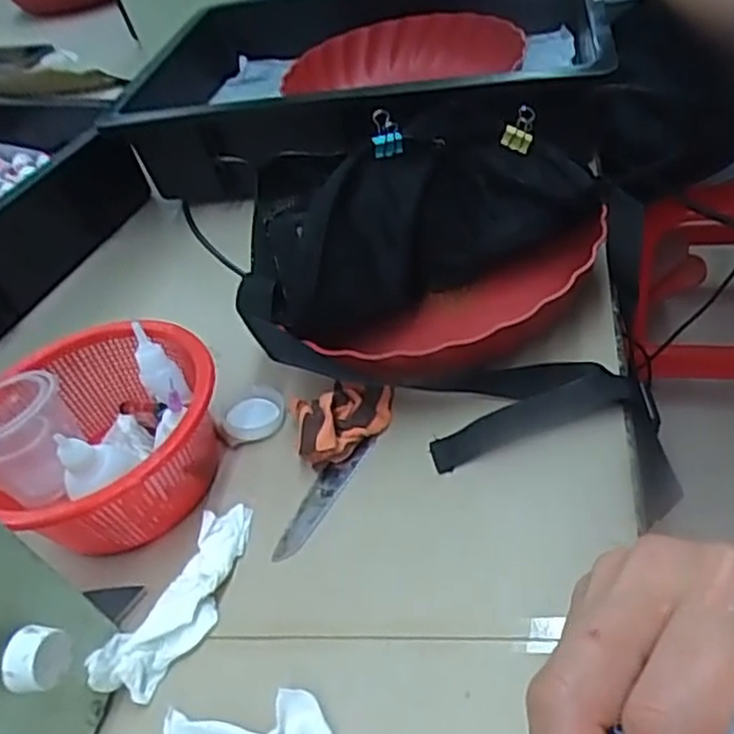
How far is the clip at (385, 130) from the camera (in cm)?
49.0
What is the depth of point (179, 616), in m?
0.377
